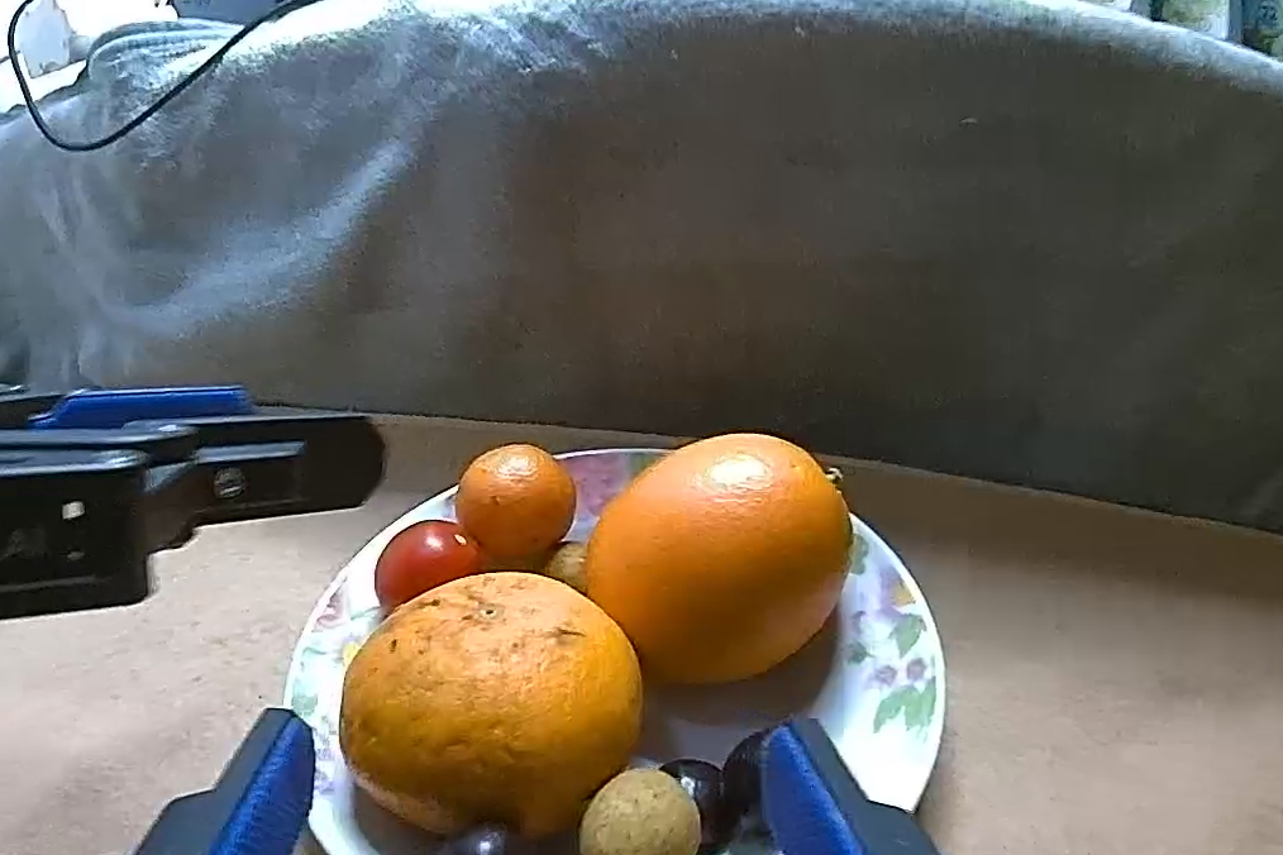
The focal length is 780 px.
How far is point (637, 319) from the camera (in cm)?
25.8
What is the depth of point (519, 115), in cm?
22.4
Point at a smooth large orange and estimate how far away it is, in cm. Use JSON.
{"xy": [724, 557], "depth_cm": 18.4}
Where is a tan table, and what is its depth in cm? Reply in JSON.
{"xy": [1097, 740], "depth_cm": 17.8}
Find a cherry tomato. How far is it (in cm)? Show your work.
Position in the image: (427, 563)
Endpoints: (374, 580), (467, 539)
Size in the image = √((467 - 374)² + (580 - 539)²) = 102 px
Actual size ≈ 3.1 cm
Depth = focal length × actual size / size in the image = 780 × 3.1 / 102 = 23.7 cm
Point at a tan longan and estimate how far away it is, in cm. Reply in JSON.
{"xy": [639, 835], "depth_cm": 15.1}
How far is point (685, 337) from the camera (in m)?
0.257
